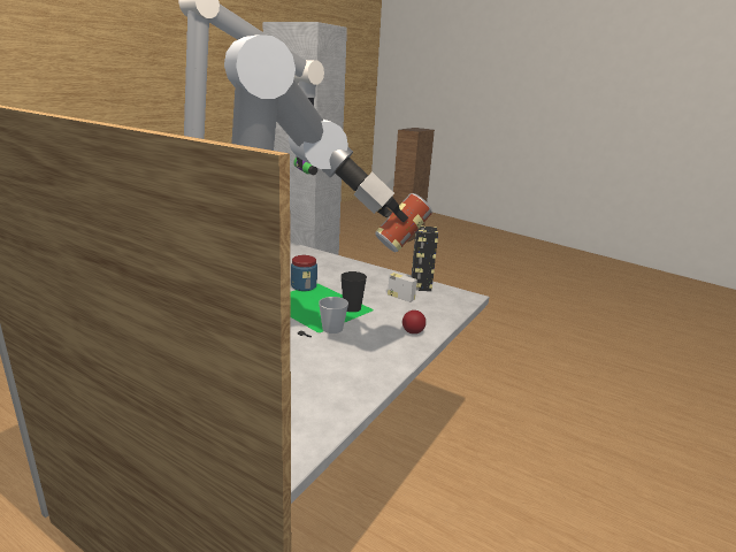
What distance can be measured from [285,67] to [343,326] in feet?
2.400

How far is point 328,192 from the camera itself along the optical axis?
2.897 metres

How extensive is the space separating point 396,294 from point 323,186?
141.6cm

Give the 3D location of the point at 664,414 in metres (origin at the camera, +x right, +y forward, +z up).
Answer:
(1.272, 2.137, -0.595)

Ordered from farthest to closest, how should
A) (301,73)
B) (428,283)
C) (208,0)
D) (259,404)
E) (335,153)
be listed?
1. (428,283)
2. (301,73)
3. (208,0)
4. (335,153)
5. (259,404)

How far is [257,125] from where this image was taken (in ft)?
2.802

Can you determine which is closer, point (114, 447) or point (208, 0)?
point (114, 447)

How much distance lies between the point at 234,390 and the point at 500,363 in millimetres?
1882

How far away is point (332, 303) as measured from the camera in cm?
138.9

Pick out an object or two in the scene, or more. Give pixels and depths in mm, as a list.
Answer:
- cup (353, 289): 1444 mm
- ball (414, 322): 1342 mm
- box (424, 257): 1613 mm
- jar (304, 273): 1572 mm

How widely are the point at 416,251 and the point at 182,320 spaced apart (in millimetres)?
934

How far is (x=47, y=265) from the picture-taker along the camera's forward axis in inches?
39.38

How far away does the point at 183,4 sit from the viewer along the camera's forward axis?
1249 millimetres

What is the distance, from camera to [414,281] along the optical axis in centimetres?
155.3

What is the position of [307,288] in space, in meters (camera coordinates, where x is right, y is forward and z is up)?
(-0.193, 1.594, -0.039)

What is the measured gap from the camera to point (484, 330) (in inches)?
108.54

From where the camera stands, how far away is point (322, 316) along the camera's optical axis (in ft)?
4.407

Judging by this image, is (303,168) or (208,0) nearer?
(208,0)
